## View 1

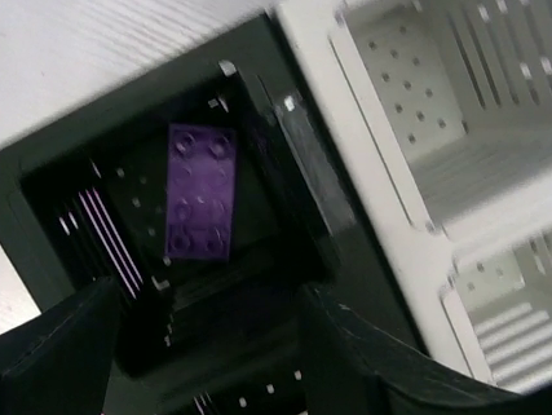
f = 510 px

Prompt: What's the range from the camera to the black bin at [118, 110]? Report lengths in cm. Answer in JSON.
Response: {"answer_cm": 15.0}

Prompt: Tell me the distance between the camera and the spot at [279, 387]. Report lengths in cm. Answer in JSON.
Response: {"answer_cm": 27.0}

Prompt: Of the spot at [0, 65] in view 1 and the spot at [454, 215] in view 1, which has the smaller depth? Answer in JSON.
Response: {"answer": "spot at [454, 215] in view 1"}

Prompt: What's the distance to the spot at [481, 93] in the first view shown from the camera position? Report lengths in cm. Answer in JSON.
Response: {"answer_cm": 24.8}

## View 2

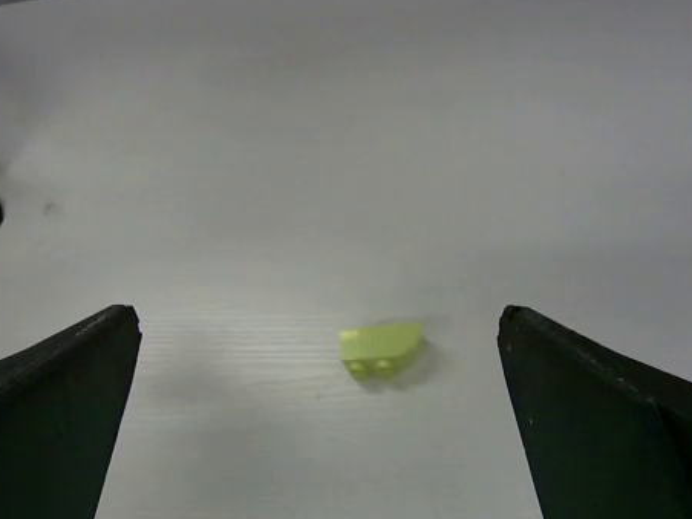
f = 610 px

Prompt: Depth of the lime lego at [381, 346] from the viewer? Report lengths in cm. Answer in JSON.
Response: {"answer_cm": 35.4}

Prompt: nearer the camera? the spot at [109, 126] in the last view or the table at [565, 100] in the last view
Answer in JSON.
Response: {"answer": "table at [565, 100] in the last view"}

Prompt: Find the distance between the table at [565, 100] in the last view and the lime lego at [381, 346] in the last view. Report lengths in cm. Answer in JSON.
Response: {"answer_cm": 22.7}

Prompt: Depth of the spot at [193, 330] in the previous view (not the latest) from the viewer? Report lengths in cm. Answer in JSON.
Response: {"answer_cm": 17.8}

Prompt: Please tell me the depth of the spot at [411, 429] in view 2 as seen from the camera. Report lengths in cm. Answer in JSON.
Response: {"answer_cm": 35.2}

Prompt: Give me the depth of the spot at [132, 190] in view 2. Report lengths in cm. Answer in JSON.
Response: {"answer_cm": 46.4}

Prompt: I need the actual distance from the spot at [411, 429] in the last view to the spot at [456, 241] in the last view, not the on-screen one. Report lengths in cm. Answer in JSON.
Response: {"answer_cm": 12.4}

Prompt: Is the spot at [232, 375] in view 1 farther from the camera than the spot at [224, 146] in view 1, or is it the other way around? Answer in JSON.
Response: {"answer": "spot at [224, 146] in view 1"}

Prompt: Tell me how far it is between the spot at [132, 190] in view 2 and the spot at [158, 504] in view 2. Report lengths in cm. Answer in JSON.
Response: {"answer_cm": 23.4}

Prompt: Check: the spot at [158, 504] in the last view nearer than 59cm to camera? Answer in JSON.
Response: {"answer": true}

